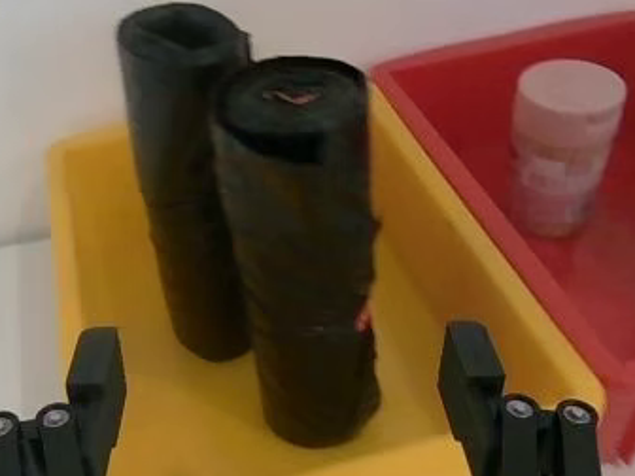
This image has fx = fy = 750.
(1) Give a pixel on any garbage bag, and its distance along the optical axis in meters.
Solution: column 301, row 255, 0.243 meters
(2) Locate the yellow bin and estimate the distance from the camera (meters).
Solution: column 429, row 246, 0.364 meters
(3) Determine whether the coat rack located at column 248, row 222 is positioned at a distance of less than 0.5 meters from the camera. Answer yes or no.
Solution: no coat rack in view
